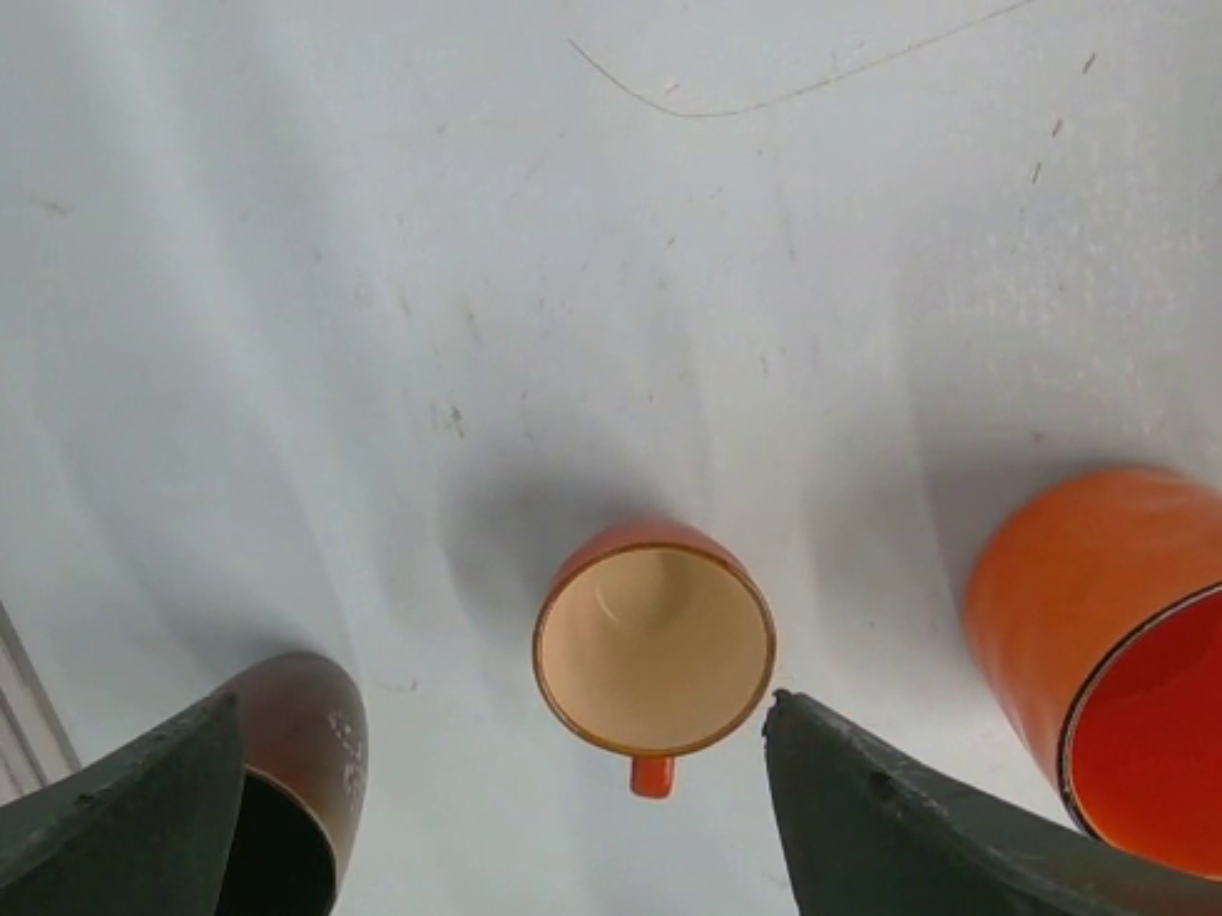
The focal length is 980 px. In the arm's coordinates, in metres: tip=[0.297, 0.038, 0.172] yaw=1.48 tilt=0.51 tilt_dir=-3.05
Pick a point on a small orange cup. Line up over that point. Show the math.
Small orange cup: at (1136, 598)
Spot straight below the gripper: (562, 466)
Gap right in the image ≈ 0.137 m
Gap up in the image ≈ -0.011 m
Image right, in the arm's axes = (cos(yaw), sin(yaw)) = (cos(1.48), sin(1.48)) = (0.091, 0.996)
Image up, in the arm's axes = (-sin(yaw), cos(yaw)) = (-0.996, 0.091)
Move = gap right × image right + gap up × image up = 0.137 × (0.091, 0.996) + (-0.011) × (-0.996, 0.091) = (0.023, 0.135) m
Goal = tip + move = (0.297, 0.038) + (0.023, 0.135) = (0.320, 0.173) m
Length of the move = √(0.023² + 0.135²) = 0.137 m
Lined up before moving (within 0.02 m)? 0.137 ≥ 0.02, so no
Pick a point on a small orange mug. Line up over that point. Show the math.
Small orange mug: at (653, 643)
Spot straight below the gripper: (562, 466)
Gap right in the image ≈ 0.029 m
Gap up in the image ≈ -0.053 m
Image right, in the arm's axes = (cos(yaw), sin(yaw)) = (cos(1.48), sin(1.48)) = (0.091, 0.996)
Image up, in the arm's axes = (-sin(yaw), cos(yaw)) = (-0.996, 0.091)
Move = gap right × image right + gap up × image up = 0.029 × (0.091, 0.996) + (-0.053) × (-0.996, 0.091) = (0.055, 0.024) m
Goal = tip + move = (0.297, 0.038) + (0.055, 0.024) = (0.352, 0.062) m
Length of the move = √(0.055² + 0.024²) = 0.060 m
Lined up before moving (within 0.02 m)? 0.060 ≥ 0.02, so no
